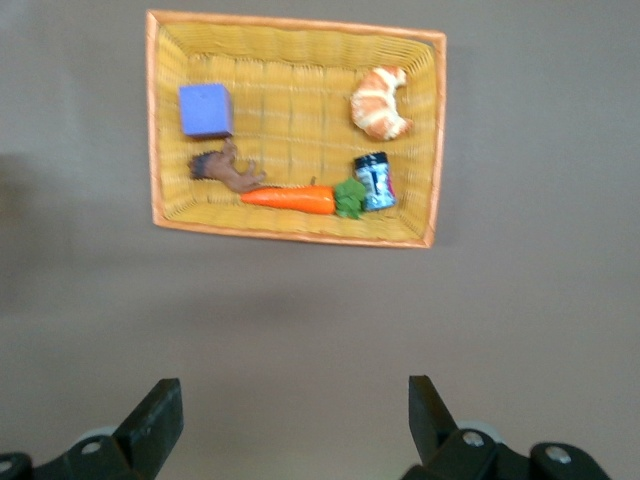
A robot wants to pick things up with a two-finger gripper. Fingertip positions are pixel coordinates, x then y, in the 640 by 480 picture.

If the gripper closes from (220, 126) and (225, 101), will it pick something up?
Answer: No

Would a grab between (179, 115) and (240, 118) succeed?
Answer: Yes

